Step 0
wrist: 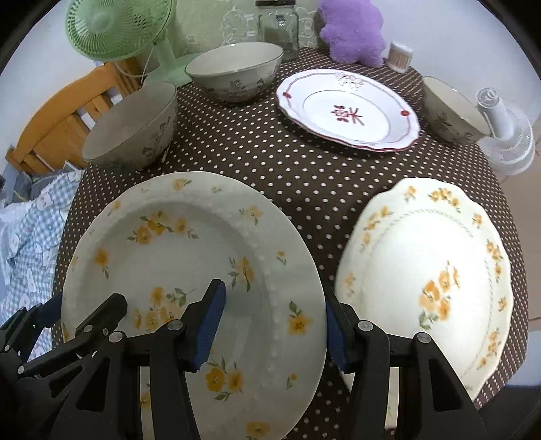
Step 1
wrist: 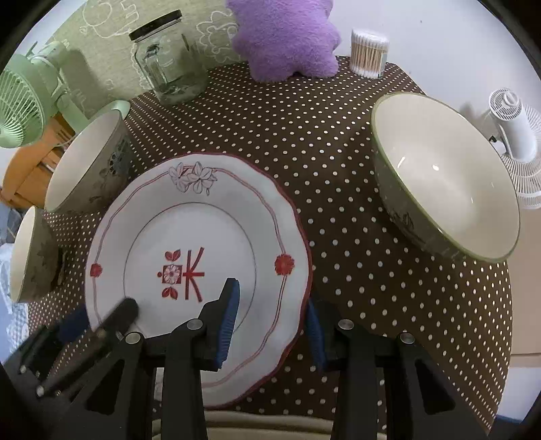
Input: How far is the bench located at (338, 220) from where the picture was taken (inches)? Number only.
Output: 6
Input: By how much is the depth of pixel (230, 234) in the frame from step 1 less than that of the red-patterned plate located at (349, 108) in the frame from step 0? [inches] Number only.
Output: 3
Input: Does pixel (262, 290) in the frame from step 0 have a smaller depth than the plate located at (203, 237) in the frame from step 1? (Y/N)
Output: Y.
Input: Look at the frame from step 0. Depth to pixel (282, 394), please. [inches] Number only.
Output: 3
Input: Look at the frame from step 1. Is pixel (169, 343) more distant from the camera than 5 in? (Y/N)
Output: N.
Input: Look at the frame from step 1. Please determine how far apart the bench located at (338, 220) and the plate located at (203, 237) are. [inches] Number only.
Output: 4
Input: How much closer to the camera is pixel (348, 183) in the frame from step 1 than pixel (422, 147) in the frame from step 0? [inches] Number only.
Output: 2
